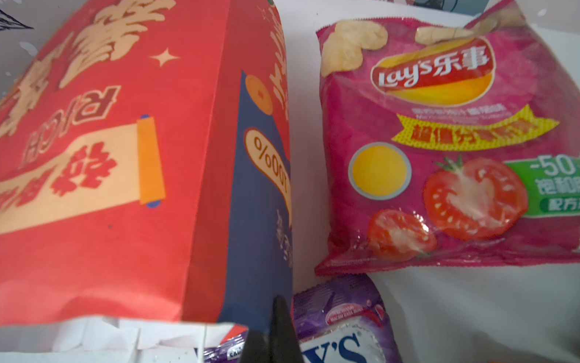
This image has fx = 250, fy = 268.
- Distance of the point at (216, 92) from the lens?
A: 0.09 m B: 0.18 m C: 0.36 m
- A
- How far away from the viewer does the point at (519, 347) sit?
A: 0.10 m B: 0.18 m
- B
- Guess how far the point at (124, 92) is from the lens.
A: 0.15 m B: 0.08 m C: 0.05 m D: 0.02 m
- B
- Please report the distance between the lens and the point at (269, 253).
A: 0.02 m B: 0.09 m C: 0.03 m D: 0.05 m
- B
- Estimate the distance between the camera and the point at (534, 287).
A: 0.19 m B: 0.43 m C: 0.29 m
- A
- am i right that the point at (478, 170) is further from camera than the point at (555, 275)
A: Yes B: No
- B
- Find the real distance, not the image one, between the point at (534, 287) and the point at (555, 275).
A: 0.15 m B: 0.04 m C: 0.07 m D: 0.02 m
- D
